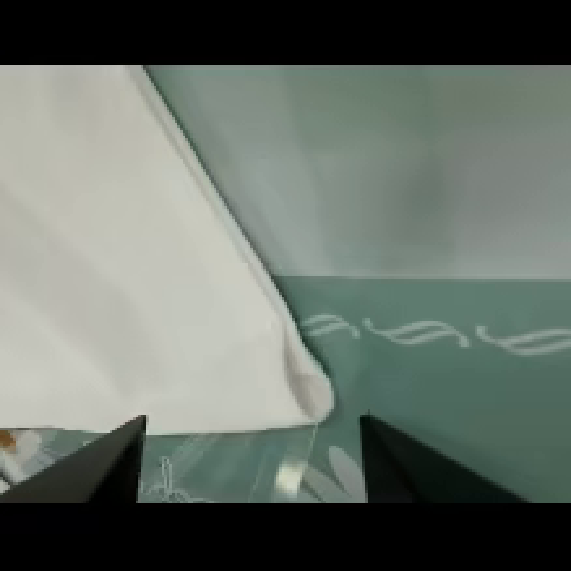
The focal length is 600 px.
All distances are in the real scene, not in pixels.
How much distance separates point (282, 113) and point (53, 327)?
19.1cm

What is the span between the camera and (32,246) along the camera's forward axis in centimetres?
27.4

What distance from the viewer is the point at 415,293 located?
183 millimetres

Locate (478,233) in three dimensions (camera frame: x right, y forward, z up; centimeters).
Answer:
(5.1, 16.3, 1.4)

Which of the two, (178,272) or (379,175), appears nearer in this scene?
(379,175)

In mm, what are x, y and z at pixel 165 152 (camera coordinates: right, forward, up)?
(-41, 204, 45)

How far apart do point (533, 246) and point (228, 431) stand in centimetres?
16.5

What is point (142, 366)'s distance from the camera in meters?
0.281

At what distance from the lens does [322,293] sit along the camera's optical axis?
0.202 meters

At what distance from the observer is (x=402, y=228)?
0.173m

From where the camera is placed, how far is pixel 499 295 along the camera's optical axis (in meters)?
0.169

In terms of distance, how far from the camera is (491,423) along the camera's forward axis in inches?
7.65

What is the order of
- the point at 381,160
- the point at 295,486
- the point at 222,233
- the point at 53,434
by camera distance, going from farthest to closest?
the point at 53,434
the point at 295,486
the point at 222,233
the point at 381,160

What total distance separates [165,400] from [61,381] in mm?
84

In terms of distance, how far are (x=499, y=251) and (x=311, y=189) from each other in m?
0.056

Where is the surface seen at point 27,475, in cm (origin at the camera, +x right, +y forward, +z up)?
(-19.9, 44.5, -14.7)

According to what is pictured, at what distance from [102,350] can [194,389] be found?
2.23 inches

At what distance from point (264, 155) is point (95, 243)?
0.334 ft

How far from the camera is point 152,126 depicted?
0.658ft

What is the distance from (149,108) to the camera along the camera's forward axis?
0.640ft

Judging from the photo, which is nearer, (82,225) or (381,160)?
(381,160)

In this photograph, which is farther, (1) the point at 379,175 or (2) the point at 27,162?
(2) the point at 27,162

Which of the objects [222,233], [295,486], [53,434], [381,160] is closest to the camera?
[381,160]
